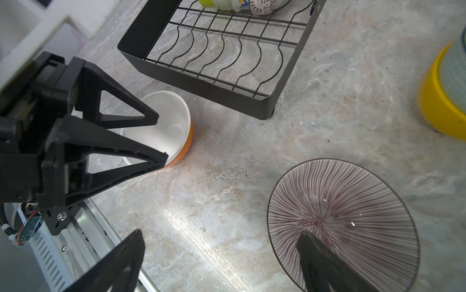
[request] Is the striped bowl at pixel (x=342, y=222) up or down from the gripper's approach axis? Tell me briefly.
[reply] Move down.
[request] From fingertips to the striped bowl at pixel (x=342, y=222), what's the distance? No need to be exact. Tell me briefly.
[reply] My estimate: 17 cm.
